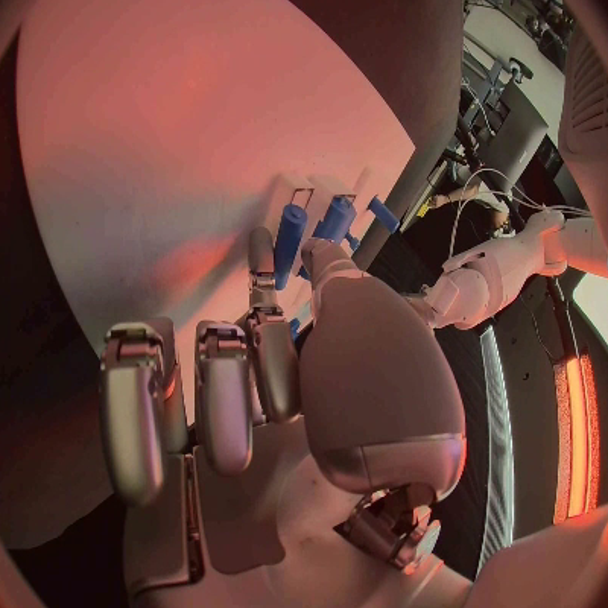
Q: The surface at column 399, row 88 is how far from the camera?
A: 127 mm
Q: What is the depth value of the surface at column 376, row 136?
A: 151 mm
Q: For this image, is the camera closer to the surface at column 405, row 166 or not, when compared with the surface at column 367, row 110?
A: Nope
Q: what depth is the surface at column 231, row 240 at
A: 111 mm
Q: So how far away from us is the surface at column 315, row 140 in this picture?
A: 107 mm
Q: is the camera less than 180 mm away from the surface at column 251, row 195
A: Yep
